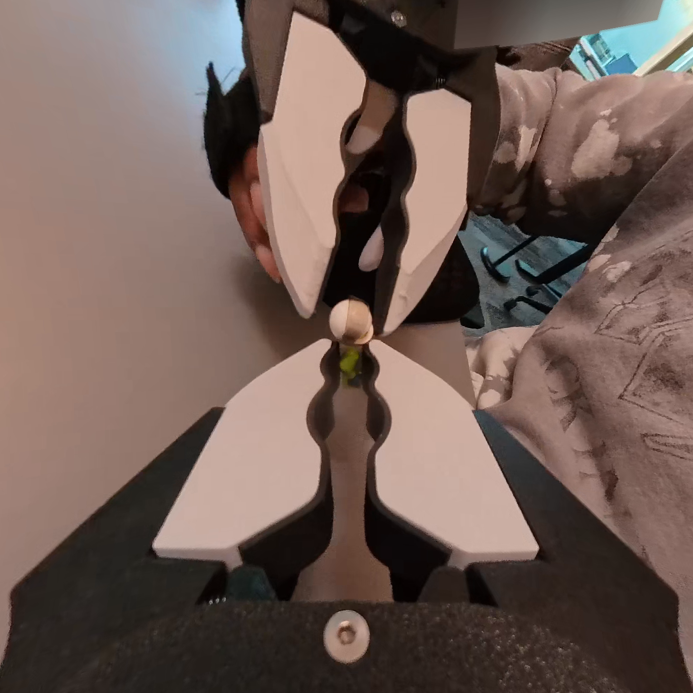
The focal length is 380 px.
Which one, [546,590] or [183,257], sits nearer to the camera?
[546,590]

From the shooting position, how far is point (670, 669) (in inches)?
1.83

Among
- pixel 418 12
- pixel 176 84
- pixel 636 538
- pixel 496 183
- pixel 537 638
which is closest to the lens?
pixel 537 638

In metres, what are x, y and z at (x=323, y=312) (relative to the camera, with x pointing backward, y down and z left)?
(-0.243, -0.020, 0.014)

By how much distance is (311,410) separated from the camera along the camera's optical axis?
0.305 feet

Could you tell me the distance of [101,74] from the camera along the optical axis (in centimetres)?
22.5

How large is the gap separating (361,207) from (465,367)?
167mm

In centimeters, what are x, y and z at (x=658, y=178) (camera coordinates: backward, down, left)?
(-26.1, -11.1, -21.0)

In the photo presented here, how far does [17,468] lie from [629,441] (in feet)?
0.91

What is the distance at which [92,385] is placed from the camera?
0.15 meters

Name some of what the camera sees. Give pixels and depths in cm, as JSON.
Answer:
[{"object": "minifigure", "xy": [349, 363], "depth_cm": 12.9}]

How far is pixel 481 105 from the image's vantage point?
0.15m

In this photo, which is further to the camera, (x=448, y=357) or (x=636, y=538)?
(x=448, y=357)

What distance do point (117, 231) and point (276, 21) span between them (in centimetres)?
11.6

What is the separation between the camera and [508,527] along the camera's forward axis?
65mm

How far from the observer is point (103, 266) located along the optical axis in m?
0.17

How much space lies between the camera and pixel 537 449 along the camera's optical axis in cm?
24.1

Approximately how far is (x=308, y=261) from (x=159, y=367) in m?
0.09
